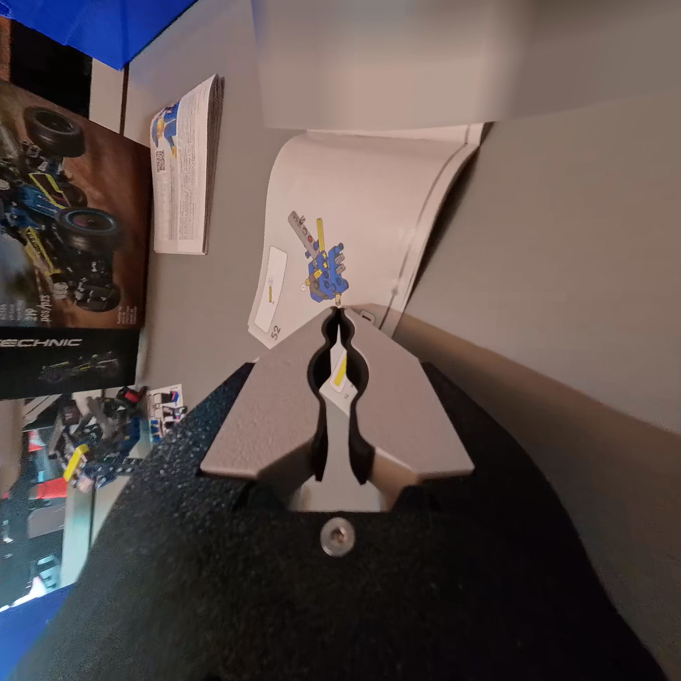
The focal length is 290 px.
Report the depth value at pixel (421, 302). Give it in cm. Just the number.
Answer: 12.8
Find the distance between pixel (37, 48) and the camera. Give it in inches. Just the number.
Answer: 42.4
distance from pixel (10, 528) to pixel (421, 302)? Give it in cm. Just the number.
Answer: 234.4
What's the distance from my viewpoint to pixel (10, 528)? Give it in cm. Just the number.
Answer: 143.3
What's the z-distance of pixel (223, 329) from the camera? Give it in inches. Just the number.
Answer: 8.8
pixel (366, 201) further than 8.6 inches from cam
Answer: Nope
